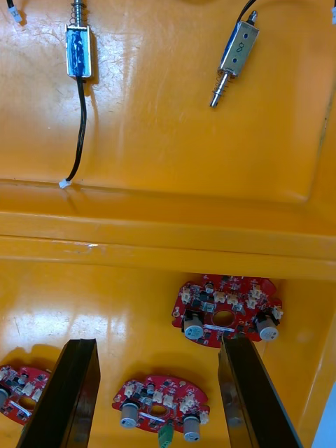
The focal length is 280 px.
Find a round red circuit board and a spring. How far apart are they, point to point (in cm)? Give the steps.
Round red circuit board: at (178, 399), depth ≈ 25.7 cm
Spring: at (78, 12), depth ≈ 17.4 cm
Offset in the image plane ≈ 31.0 cm
Depth offset = 25.7 - 17.4 = 8.3 cm
Total distance = √(offset in the image plane² + depth offset²) = √(31.0² + 8.3²) = 32.1 cm
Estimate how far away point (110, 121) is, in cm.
20.2
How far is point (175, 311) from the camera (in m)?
0.24
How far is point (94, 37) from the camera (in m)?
0.18
